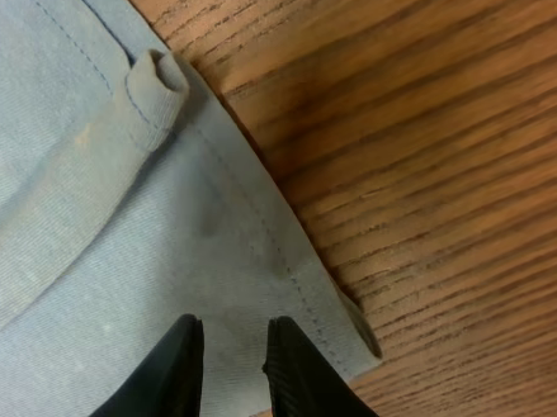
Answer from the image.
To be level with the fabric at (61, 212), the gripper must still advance 3 cm.
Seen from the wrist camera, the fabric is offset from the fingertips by 5 cm left.
